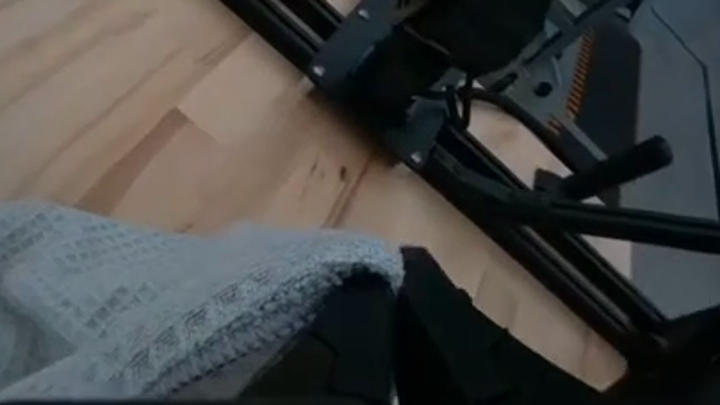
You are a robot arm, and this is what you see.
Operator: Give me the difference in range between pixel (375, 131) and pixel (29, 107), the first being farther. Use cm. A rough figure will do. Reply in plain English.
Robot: Pixel (375, 131) is farther by 15 centimetres.
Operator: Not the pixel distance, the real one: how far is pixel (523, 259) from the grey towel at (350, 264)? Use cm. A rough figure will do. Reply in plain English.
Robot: Close to 47 centimetres.
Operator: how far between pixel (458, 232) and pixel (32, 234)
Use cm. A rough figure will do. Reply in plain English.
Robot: 34 centimetres or so.
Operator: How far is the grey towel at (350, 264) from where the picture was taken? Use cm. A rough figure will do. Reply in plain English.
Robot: 10 centimetres, roughly.
